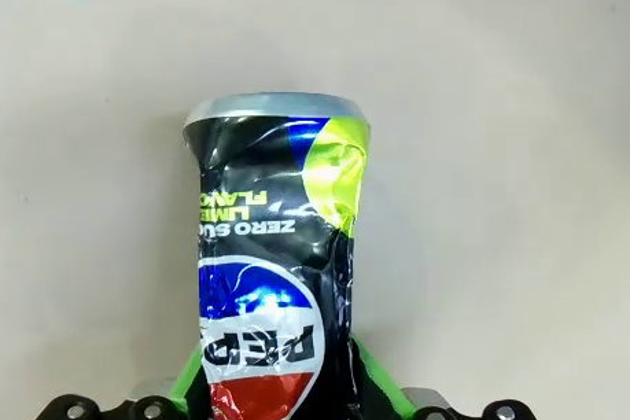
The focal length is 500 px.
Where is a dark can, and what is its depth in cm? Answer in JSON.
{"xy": [280, 155], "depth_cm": 11.4}
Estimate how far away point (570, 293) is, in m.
0.184
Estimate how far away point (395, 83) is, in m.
0.166
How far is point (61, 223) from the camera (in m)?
0.158
